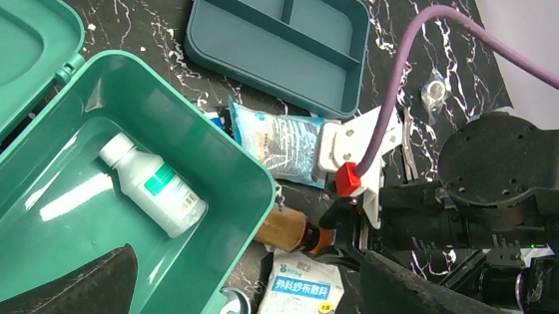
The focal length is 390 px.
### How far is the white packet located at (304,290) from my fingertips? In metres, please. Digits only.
0.290

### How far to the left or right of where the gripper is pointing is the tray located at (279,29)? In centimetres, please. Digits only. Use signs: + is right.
3.1

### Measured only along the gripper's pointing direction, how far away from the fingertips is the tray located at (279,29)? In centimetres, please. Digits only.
35.8

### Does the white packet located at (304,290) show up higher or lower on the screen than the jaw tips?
Lower

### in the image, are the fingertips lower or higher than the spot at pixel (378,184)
Lower

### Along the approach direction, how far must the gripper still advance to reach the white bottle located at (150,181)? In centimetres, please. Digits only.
14.7

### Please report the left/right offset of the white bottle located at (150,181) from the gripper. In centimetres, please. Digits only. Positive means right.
-8.4

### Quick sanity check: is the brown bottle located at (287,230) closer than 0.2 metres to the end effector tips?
No

